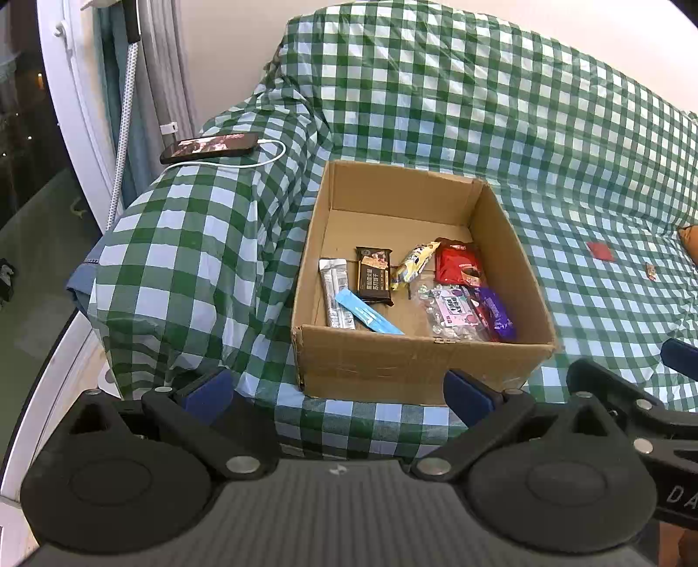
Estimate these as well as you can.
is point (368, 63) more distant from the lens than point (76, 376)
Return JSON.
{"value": false}
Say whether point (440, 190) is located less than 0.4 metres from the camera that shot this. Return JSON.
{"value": false}
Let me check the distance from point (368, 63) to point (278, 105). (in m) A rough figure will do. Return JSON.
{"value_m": 0.23}
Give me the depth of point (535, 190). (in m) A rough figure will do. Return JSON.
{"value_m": 0.72}
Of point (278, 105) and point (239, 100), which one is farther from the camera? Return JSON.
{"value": "point (239, 100)"}
